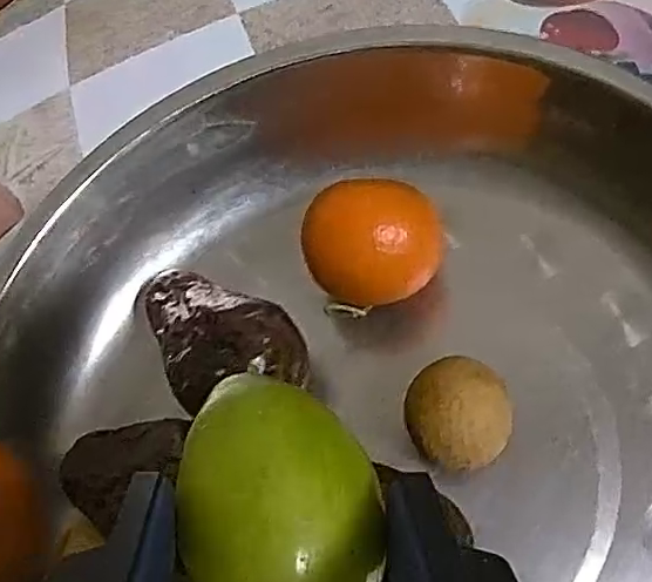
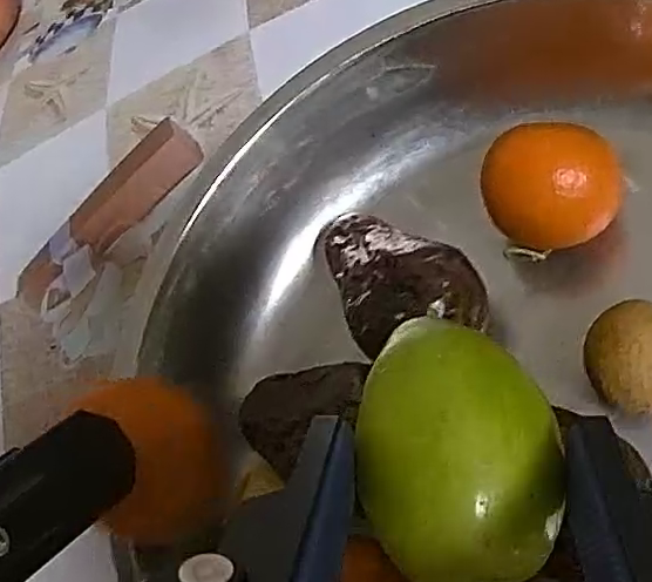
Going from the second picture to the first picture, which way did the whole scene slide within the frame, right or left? left
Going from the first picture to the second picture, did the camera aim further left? yes
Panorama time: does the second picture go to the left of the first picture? yes
